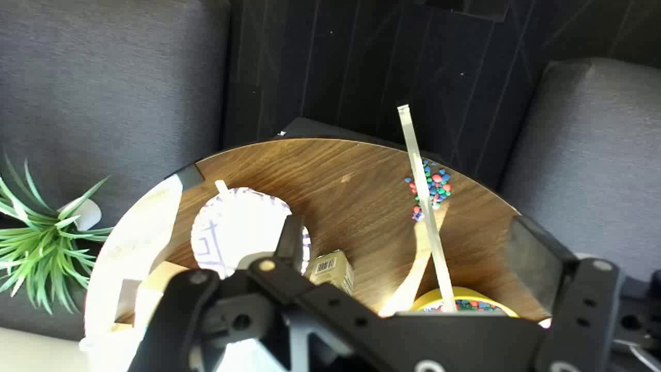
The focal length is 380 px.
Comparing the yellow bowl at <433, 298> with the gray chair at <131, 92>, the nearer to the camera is the yellow bowl.
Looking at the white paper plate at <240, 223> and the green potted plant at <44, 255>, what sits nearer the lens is the white paper plate.
